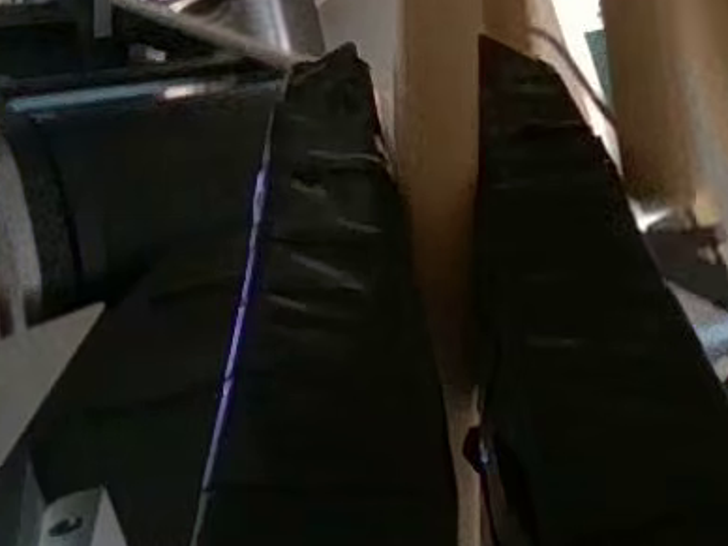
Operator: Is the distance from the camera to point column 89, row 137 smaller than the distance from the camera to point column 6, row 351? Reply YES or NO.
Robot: NO
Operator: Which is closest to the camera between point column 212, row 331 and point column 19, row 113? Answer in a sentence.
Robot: From the camera's viewpoint, the closer of point column 212, row 331 and point column 19, row 113 is point column 212, row 331.
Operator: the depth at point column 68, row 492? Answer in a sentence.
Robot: Relative to the camera, point column 68, row 492 sits at a depth of 380 millimetres.
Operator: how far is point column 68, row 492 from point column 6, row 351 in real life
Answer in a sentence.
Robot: A string stretched from point column 6, row 351 to point column 68, row 492 would measure 50 millimetres.
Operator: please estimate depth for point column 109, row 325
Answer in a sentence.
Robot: Measured from the camera, point column 109, row 325 is 405 millimetres away.
